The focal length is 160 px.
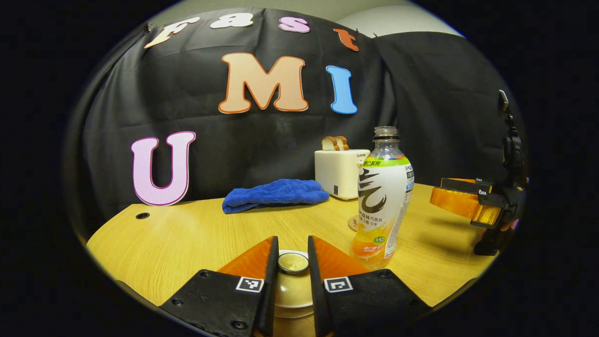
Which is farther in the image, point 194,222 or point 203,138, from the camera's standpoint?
point 203,138

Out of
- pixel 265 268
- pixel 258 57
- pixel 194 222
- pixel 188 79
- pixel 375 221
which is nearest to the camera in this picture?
pixel 265 268

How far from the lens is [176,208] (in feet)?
1.407

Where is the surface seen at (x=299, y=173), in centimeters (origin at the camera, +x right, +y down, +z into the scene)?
(0.2, 2.6, 73.9)

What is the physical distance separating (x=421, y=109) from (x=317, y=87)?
0.794 metres

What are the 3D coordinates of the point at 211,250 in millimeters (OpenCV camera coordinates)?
(-166, 179, 230)

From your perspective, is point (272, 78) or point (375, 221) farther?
point (272, 78)

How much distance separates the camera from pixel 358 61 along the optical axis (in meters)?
0.768

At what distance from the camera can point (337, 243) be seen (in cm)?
26.7

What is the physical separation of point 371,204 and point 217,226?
0.357 meters

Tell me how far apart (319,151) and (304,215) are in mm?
341

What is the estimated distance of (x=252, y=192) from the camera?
459 millimetres

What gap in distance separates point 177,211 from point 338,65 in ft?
3.609

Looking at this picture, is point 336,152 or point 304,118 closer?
point 336,152

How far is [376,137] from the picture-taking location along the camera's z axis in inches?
6.71

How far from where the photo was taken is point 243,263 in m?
0.081

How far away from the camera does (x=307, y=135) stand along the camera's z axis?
28.48 inches

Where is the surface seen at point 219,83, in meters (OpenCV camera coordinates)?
(-0.328, -0.402, 0.504)

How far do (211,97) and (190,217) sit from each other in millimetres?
522

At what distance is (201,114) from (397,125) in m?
1.237

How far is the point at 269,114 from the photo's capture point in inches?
24.70

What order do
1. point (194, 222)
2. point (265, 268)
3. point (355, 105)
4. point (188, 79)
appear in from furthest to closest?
point (355, 105)
point (188, 79)
point (194, 222)
point (265, 268)

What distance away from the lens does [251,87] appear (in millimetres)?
548
